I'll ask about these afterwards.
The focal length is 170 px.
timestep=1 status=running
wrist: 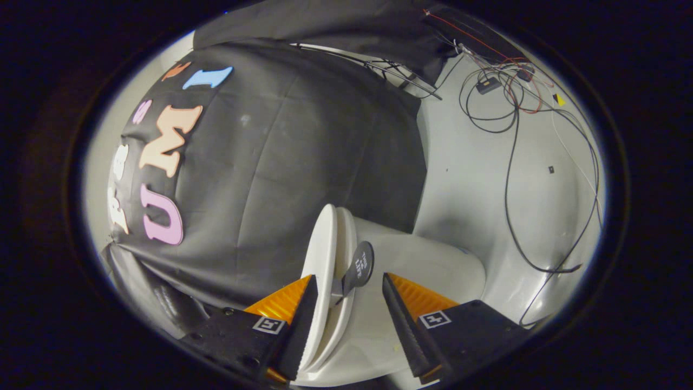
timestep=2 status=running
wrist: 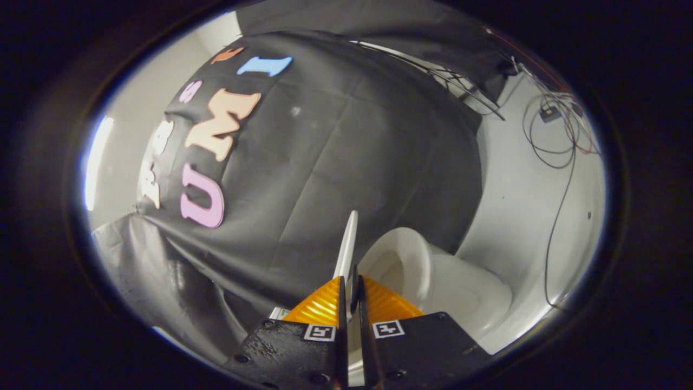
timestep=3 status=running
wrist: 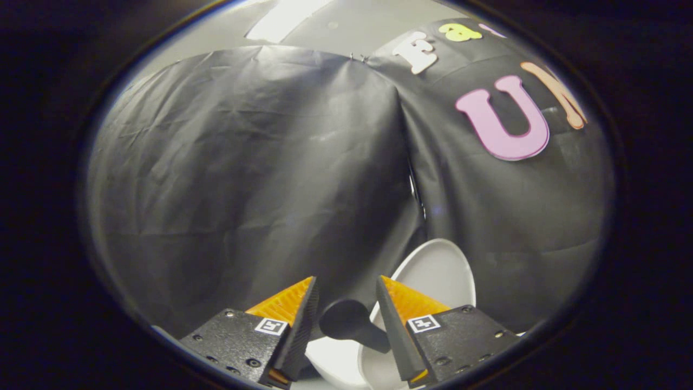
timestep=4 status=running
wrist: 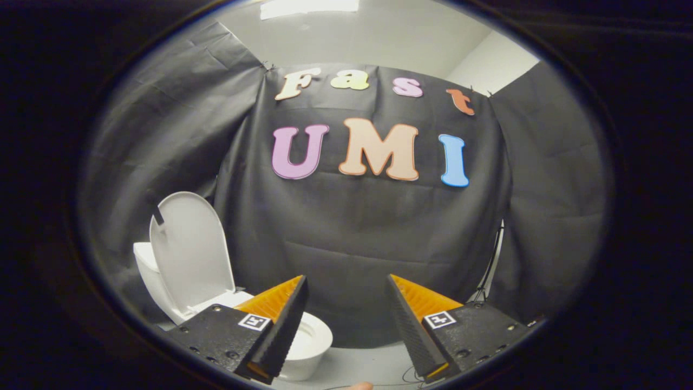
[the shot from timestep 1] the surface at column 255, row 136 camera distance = 460 millimetres
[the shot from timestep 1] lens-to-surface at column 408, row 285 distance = 116 millimetres
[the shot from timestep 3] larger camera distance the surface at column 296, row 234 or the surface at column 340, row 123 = the surface at column 340, row 123
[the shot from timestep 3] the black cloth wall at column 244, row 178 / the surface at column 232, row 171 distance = 41 millimetres
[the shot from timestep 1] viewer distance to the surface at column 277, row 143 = 478 millimetres
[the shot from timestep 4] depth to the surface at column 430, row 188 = 661 millimetres
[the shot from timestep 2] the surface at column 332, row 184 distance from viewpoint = 512 millimetres
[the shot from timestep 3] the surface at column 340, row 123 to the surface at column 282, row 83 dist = 323 millimetres
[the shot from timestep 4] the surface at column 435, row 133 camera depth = 687 millimetres
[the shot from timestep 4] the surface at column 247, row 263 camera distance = 613 millimetres
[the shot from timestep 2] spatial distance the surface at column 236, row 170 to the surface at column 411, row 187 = 605 millimetres
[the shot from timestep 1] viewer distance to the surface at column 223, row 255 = 482 millimetres
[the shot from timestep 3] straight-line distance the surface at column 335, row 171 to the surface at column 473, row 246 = 449 millimetres
